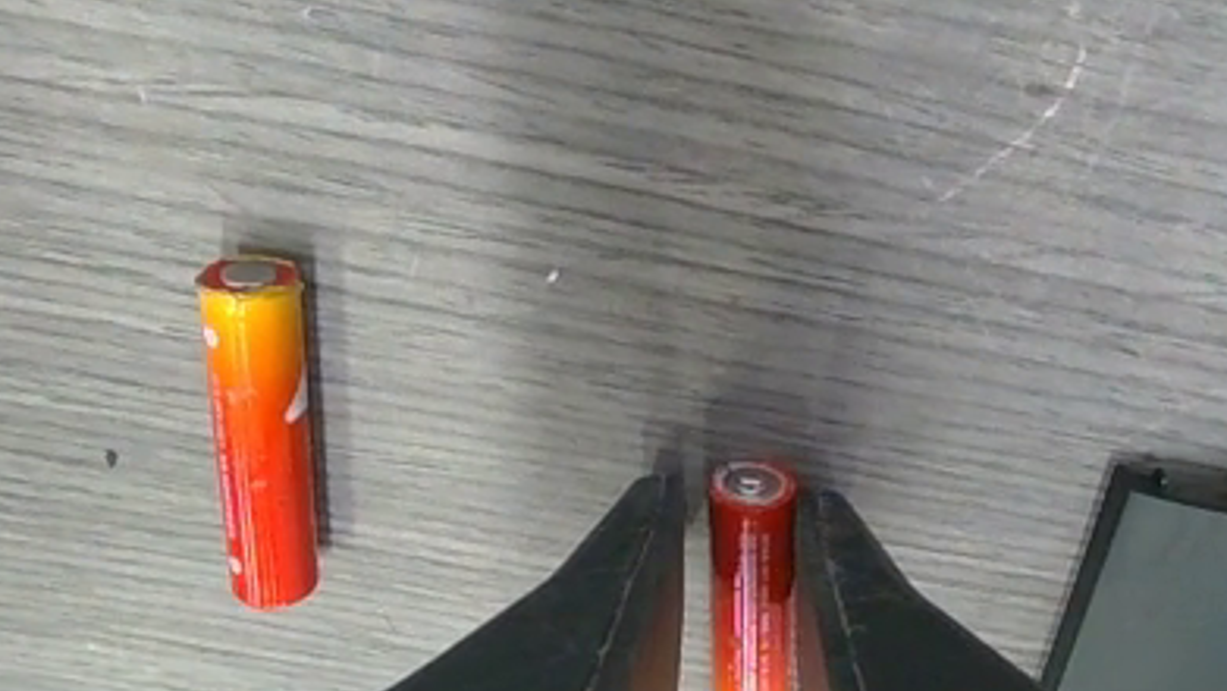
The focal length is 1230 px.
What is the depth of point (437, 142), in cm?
12.7
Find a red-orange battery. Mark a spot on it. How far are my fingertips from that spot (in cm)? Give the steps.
Where the fingertips would meet: pixel (734, 509), depth ≈ 14.9 cm
Red-orange battery: pixel (255, 296), depth ≈ 12.6 cm
Ahead = object depth − fingertip depth = 12.6 − 14.9 = -2.3 cm
Right of the fingertips ≈ -4.9 cm
Down from the fingertips ≈ -2.5 cm
Straight-line distance = √(ahead² + right² + down²) = √((-2.3)² + (-4.9)² + (-2.5)²) = 6.0 cm
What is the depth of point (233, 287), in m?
0.127
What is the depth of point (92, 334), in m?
0.138
